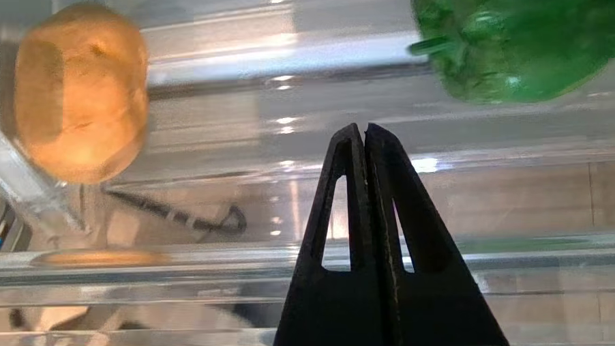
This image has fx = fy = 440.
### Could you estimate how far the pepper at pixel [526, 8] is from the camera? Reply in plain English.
The depth of the pepper at pixel [526, 8] is 6.2in.

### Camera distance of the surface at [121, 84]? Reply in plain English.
The distance from the camera to the surface at [121, 84] is 8.9in.

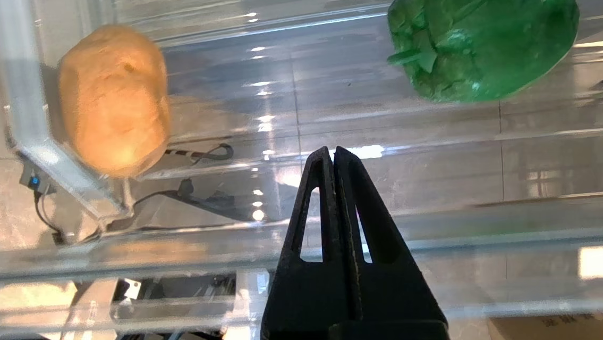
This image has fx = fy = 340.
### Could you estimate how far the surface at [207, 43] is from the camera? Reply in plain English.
The depth of the surface at [207, 43] is 10.9in.

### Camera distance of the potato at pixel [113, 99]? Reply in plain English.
The distance from the camera to the potato at pixel [113, 99] is 7.8in.

